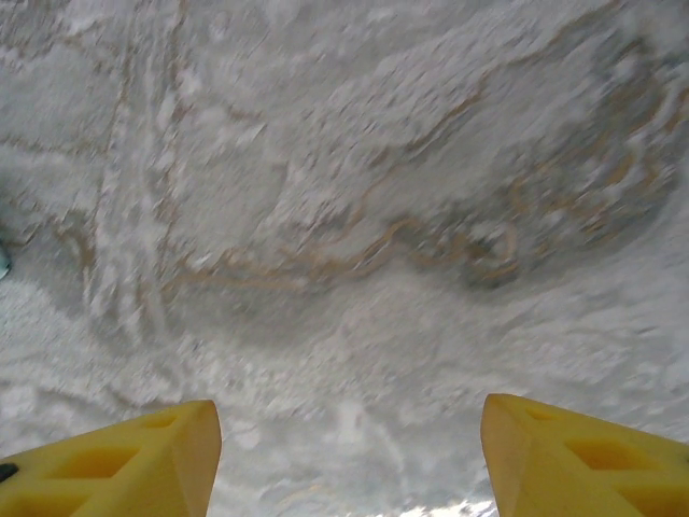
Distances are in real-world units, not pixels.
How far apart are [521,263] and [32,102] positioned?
244 mm

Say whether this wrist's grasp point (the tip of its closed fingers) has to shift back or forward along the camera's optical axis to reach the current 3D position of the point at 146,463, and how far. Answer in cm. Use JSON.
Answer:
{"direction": "back", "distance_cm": 2.8}

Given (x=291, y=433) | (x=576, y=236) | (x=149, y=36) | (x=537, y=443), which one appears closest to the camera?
(x=537, y=443)

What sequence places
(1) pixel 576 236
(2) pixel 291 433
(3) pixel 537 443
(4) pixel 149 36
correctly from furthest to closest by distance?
(4) pixel 149 36 > (2) pixel 291 433 > (1) pixel 576 236 > (3) pixel 537 443

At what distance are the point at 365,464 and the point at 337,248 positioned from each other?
0.280ft

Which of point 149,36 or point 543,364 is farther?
point 149,36

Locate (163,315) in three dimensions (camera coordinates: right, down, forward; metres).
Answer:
(-0.082, 0.025, 0.189)

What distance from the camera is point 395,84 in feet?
0.542

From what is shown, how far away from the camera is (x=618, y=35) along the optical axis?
0.478 ft

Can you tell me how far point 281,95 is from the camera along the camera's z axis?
177mm

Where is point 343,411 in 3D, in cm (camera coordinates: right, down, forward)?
(-0.1, 6.1, 16.6)

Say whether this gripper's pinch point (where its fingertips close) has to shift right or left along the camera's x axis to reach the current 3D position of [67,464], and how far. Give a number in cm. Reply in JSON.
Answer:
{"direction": "left", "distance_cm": 4.6}

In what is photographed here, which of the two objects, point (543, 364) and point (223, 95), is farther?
point (223, 95)

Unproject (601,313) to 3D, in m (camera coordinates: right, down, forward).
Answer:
(0.088, 0.019, 0.144)

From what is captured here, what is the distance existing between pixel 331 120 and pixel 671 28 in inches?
4.81

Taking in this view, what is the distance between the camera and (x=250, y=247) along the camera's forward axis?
0.586ft

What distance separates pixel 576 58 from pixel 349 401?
152 mm

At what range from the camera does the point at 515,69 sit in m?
0.154

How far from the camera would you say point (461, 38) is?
159 mm

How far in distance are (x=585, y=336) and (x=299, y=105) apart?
140mm

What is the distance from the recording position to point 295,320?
0.172m

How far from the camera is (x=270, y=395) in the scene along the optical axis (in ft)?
0.572

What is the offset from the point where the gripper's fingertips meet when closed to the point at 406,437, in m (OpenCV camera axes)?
(0.022, 0.033, 0.066)

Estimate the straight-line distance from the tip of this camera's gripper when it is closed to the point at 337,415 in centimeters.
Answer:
7.8

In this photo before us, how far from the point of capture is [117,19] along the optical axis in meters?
0.200

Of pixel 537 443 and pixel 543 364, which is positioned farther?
pixel 543 364

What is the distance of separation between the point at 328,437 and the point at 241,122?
137 millimetres
